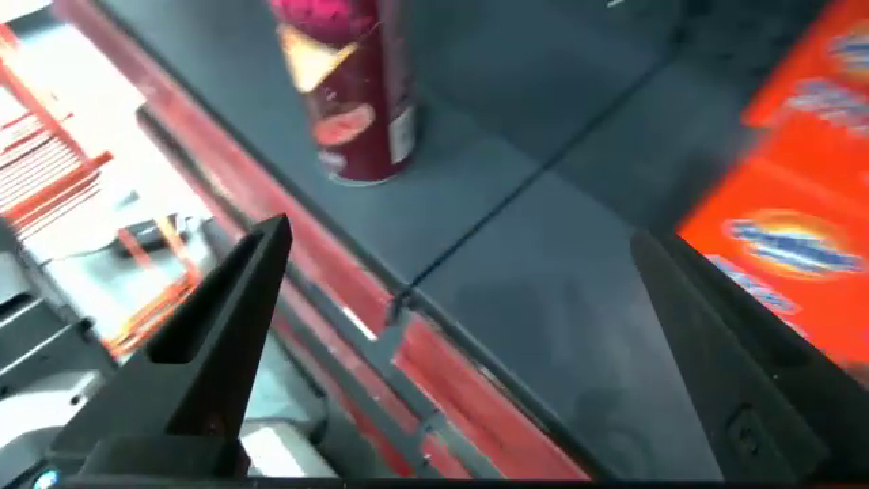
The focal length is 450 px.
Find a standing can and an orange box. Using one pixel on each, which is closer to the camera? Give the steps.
Standing can: pixel (346, 88), depth ≈ 22.7 cm
Orange box: pixel (801, 231), depth ≈ 17.3 cm
Depths: 17.3 < 22.7
Closer: orange box
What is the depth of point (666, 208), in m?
0.278
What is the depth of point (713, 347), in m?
0.087
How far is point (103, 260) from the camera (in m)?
1.393
